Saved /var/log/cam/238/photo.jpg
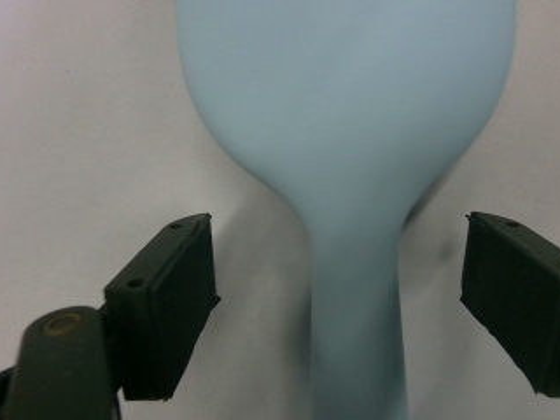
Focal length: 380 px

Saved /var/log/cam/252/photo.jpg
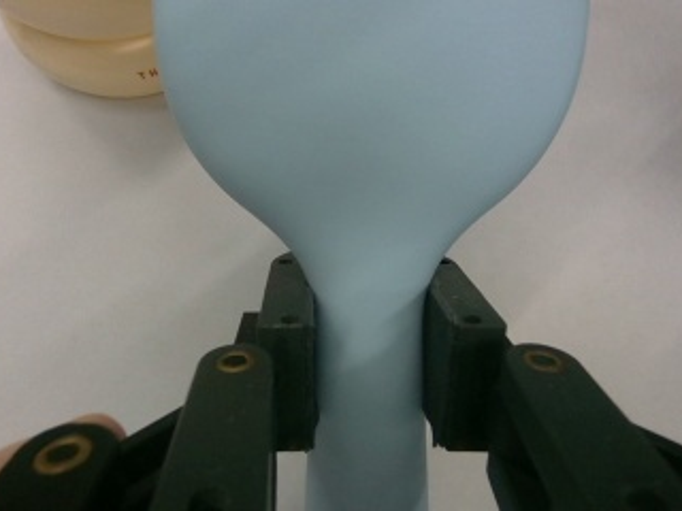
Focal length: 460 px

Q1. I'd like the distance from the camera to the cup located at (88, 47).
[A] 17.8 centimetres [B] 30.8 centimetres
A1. [A] 17.8 centimetres

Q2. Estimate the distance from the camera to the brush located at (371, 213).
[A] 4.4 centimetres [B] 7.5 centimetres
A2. [B] 7.5 centimetres

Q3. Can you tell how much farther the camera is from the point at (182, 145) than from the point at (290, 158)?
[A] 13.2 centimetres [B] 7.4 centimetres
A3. [A] 13.2 centimetres

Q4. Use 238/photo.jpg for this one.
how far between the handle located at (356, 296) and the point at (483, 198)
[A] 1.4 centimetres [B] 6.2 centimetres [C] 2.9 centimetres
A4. [B] 6.2 centimetres

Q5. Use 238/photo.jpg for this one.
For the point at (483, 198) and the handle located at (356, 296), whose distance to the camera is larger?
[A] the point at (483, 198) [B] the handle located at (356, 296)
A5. [A] the point at (483, 198)

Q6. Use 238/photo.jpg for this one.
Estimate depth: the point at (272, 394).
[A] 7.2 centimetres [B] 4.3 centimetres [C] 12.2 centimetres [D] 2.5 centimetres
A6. [C] 12.2 centimetres

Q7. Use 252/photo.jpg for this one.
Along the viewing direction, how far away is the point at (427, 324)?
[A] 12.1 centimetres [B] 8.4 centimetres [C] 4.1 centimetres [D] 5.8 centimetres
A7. [B] 8.4 centimetres

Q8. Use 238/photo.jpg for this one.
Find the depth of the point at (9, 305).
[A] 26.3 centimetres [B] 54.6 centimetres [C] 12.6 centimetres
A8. [C] 12.6 centimetres

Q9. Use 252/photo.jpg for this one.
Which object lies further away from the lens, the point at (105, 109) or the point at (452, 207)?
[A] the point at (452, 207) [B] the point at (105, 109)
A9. [B] the point at (105, 109)

